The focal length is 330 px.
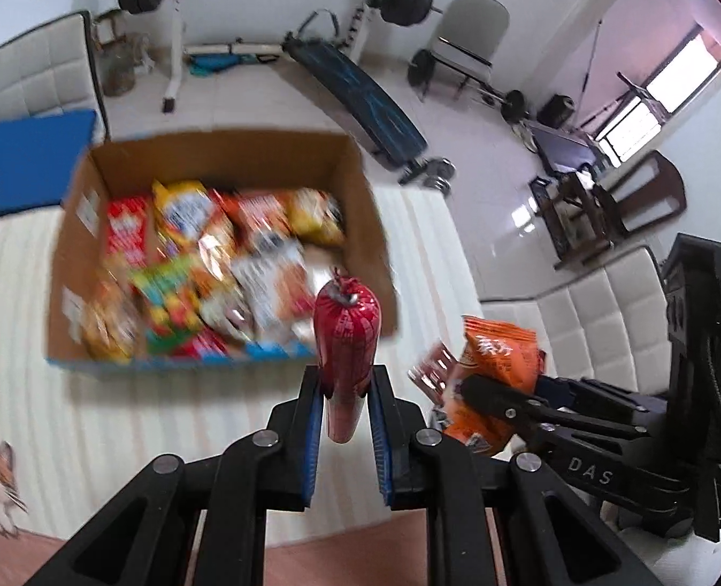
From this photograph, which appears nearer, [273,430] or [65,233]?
[273,430]

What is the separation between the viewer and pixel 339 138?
39.8 centimetres

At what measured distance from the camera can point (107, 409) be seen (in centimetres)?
27.2

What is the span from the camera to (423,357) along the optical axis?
1.390 ft

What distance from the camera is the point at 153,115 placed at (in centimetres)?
119.5

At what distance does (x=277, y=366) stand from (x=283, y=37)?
7.439 ft

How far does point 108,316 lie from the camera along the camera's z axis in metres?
0.278

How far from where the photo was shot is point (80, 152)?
52.8 centimetres

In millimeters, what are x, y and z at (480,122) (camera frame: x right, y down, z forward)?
(900, -1244, 2077)

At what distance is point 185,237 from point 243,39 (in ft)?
6.982

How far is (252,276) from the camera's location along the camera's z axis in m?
0.340

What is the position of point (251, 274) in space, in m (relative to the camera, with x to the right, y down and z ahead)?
(-0.117, -0.020, 0.341)

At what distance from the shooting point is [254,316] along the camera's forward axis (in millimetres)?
335

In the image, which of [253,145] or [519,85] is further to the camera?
[519,85]

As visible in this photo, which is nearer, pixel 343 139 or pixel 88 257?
pixel 88 257

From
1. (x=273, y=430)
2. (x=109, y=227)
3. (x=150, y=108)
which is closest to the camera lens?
(x=273, y=430)

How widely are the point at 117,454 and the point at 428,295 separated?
0.453 metres

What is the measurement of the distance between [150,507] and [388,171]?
1626 mm

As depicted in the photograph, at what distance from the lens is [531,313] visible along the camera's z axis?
0.882 m

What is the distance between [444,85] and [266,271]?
252.3cm

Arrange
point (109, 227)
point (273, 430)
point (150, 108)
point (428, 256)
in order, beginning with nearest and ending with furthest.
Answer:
point (273, 430), point (109, 227), point (428, 256), point (150, 108)

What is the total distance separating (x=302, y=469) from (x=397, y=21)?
207.2 centimetres

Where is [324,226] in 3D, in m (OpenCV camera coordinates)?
(-0.044, -0.082, 0.401)
